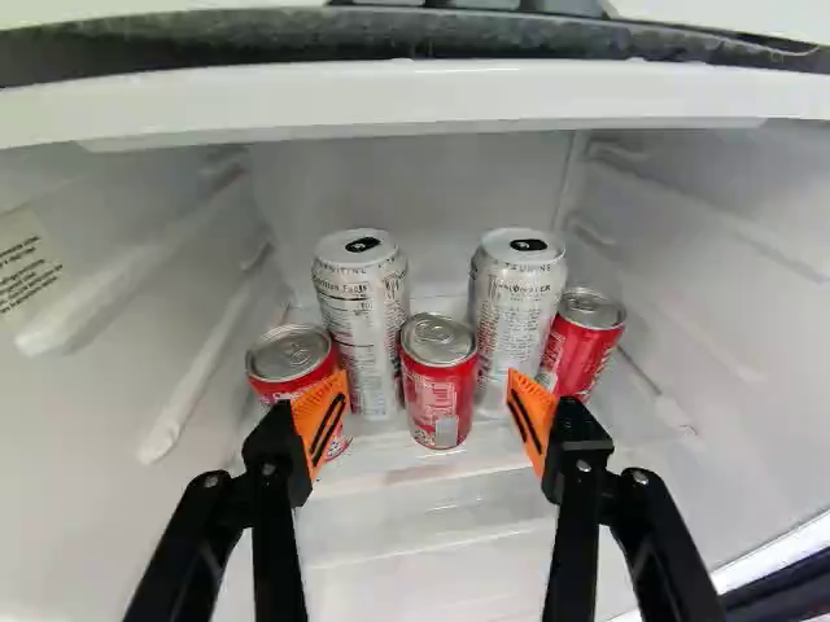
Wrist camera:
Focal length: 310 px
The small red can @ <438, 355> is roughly 1.9 in across.
